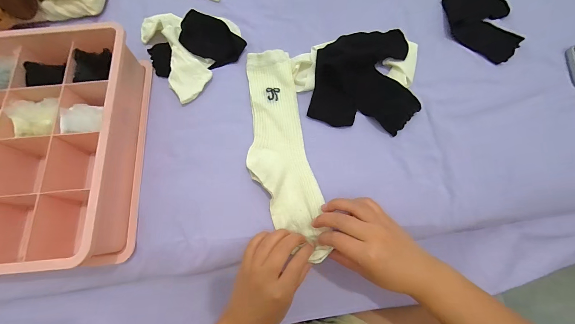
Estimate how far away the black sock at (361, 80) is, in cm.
37.1
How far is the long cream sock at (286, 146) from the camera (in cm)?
34.9
